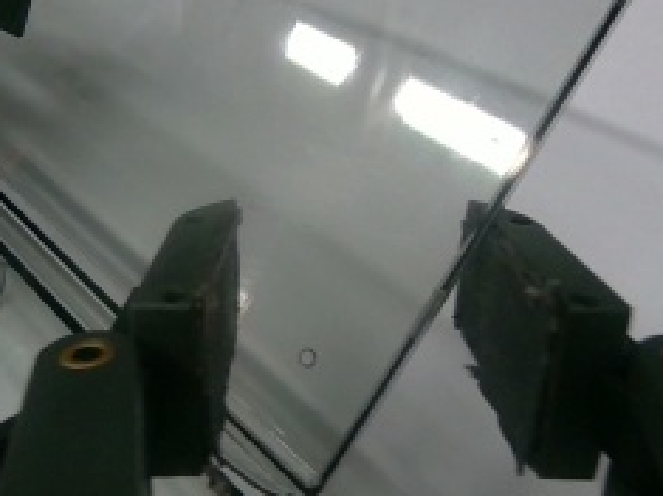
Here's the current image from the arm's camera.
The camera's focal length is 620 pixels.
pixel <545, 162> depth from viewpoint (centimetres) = 19.3
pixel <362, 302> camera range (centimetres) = 16.8
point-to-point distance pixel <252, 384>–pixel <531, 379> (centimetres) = 9.2
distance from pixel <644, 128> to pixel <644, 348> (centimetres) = 14.9
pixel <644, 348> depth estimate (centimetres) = 7.3
